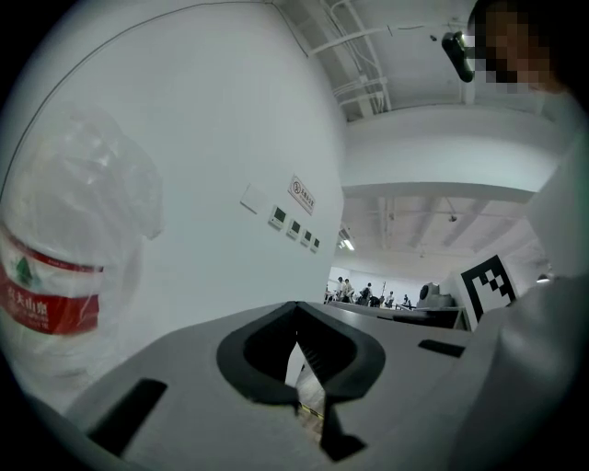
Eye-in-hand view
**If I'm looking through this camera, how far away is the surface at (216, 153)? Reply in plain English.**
Measured from the camera, the surface at (216, 153) is 38.7 cm away.

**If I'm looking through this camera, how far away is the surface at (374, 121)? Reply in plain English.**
Measured from the camera, the surface at (374, 121) is 138.6 cm away.

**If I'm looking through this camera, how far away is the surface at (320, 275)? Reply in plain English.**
Measured from the camera, the surface at (320, 275) is 103.6 cm away.

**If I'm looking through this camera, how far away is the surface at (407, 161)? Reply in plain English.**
Measured from the camera, the surface at (407, 161) is 101.0 cm away.

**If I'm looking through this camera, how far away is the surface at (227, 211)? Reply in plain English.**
Measured from the camera, the surface at (227, 211) is 44.5 cm away.

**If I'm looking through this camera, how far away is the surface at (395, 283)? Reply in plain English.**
Measured from the camera, the surface at (395, 283) is 394.2 cm away.

